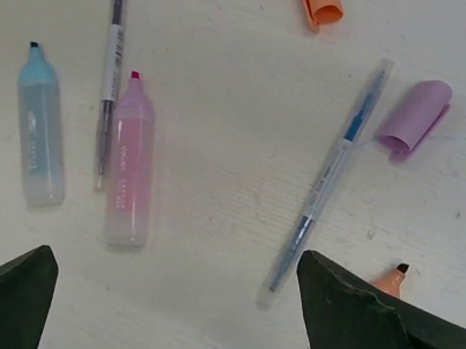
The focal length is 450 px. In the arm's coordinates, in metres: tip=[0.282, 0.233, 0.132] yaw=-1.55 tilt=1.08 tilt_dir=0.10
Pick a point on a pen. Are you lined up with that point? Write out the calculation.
Pen: at (322, 192)
Spot straight below the gripper: (214, 276)
Gap right in the picture ≈ 0.061 m
Gap up in the picture ≈ 0.046 m
Picture right, in the arm's axes = (cos(yaw), sin(yaw)) = (cos(-1.55), sin(-1.55)) = (0.021, -1.000)
Picture up, in the arm's axes = (-sin(yaw), cos(yaw)) = (1.000, 0.021)
Move = gap right · picture right + gap up · picture up = 0.061 · (0.021, -1.000) + 0.046 · (1.000, 0.021) = (0.047, -0.060) m
New position = tip + move = (0.282, 0.233) + (0.047, -0.060) = (0.329, 0.173) m
Distance to move = √(0.047² + (-0.060)²) = 0.076 m
Lined up (within 0.02 m)? 0.076 ≥ 0.02, so no
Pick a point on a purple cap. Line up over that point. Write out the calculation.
Purple cap: at (423, 105)
Spot straight below the gripper: (214, 276)
Gap right in the picture ≈ 0.113 m
Gap up in the picture ≈ 0.087 m
Picture right, in the arm's axes = (cos(yaw), sin(yaw)) = (cos(-1.55), sin(-1.55)) = (0.021, -1.000)
Picture up, in the arm's axes = (-sin(yaw), cos(yaw)) = (1.000, 0.021)
Move = gap right · picture right + gap up · picture up = 0.113 · (0.021, -1.000) + 0.087 · (1.000, 0.021) = (0.089, -0.111) m
New position = tip + move = (0.282, 0.233) + (0.089, -0.111) = (0.371, 0.122) m
Distance to move = √(0.089² + (-0.111)²) = 0.142 m
Lined up already (within 0.02 m)? 0.142 ≥ 0.02, so no
